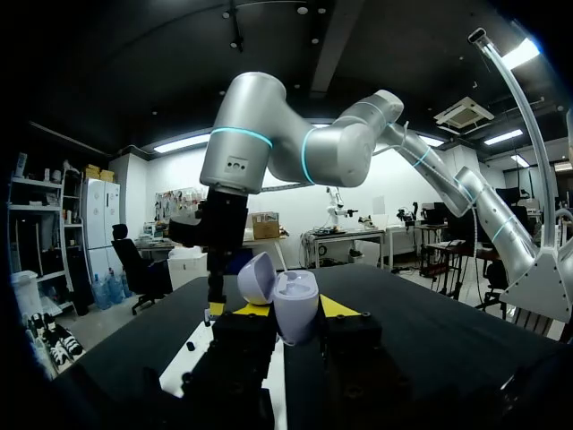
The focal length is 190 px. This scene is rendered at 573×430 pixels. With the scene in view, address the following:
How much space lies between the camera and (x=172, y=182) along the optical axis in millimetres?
2982

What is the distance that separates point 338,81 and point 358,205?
2.208m

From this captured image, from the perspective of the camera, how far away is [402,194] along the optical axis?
325.4cm

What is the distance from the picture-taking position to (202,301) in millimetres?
418

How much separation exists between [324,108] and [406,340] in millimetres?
3227

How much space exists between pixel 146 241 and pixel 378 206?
12.899 feet

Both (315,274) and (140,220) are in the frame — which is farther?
(140,220)

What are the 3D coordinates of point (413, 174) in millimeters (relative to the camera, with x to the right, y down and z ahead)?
(2335, -1060, 3290)

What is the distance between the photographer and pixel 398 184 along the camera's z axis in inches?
128.26

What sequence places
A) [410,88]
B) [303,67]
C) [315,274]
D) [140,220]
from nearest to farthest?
1. [315,274]
2. [303,67]
3. [410,88]
4. [140,220]

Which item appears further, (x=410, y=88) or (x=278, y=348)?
(x=410, y=88)

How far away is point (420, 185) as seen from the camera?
3.291 metres

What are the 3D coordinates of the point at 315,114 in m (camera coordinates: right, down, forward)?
(0.255, -1.790, 2.655)

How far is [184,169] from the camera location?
3.003m

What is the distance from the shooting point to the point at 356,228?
2607 millimetres

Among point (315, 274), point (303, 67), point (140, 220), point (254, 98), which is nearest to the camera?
point (254, 98)

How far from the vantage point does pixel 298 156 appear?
265 mm

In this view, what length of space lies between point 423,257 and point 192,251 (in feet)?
10.593

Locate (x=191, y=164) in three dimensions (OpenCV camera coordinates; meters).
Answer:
(-2.048, -1.158, 3.014)

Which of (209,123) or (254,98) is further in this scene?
(209,123)

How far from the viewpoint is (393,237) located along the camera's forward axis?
10.500 feet

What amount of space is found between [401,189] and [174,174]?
4.435 m

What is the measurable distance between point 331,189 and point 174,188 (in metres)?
2.901
